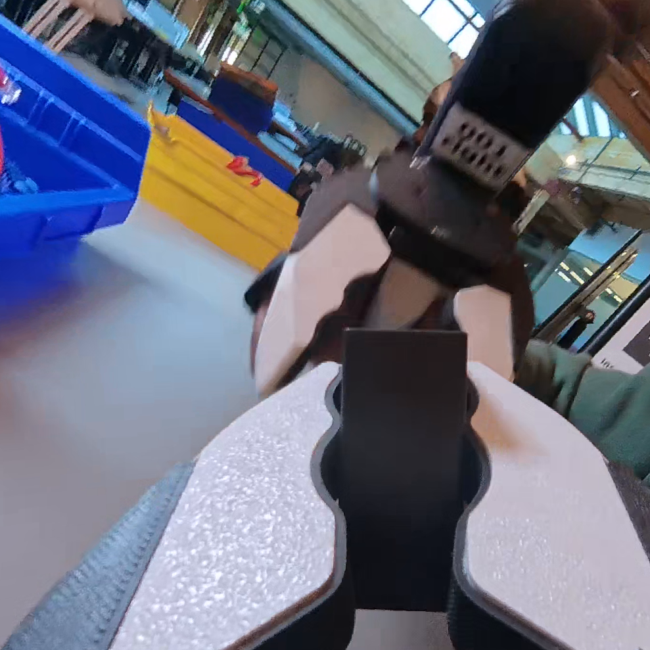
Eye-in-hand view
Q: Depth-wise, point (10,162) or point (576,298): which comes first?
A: The closer one is point (10,162).
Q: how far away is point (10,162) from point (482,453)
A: approx 471 mm
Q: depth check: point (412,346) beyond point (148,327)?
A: No
